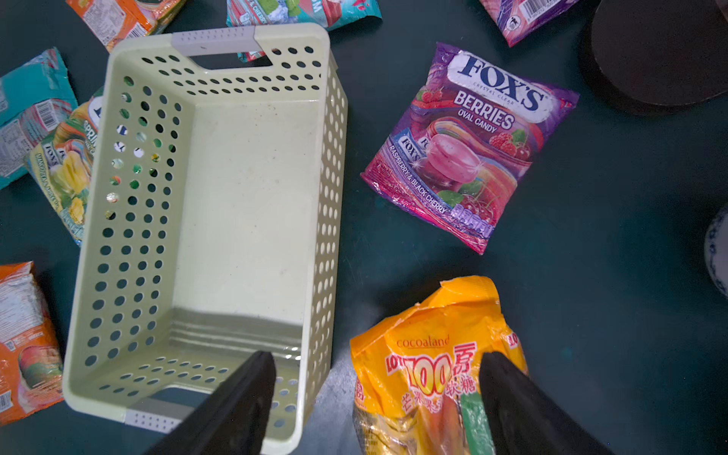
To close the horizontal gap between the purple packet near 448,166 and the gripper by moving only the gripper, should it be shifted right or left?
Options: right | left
right
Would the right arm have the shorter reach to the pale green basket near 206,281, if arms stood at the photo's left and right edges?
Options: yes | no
no
